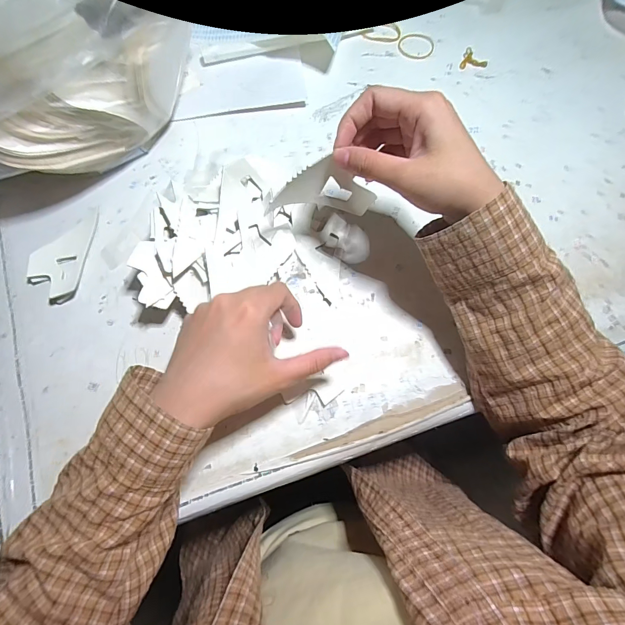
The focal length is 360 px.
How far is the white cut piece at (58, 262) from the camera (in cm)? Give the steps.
Edge pixels: (90, 212), (61, 303)
Real size ≈ 9.1 cm
Size in the image = √((90 − 61)² + (303 − 212)²) = 96 px
Distance = focal length × real size / size in the image = 360 × 9.1 / 96 = 34.1 cm
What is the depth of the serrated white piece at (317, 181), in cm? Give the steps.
Edge pixels: (276, 193), (375, 200)
Real size ≈ 7.6 cm
Size in the image = √((375 − 276)² + (200 − 193)²) = 99 px
Distance = focal length × real size / size in the image = 360 × 7.6 / 99 = 27.6 cm
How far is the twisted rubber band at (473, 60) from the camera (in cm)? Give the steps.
Edge pixels: (459, 63), (487, 63)
Real size ≈ 3.3 cm
Size in the image = 487 − 459 = 28 px
Distance = focal length × real size / size in the image = 360 × 3.3 / 28 = 42.4 cm
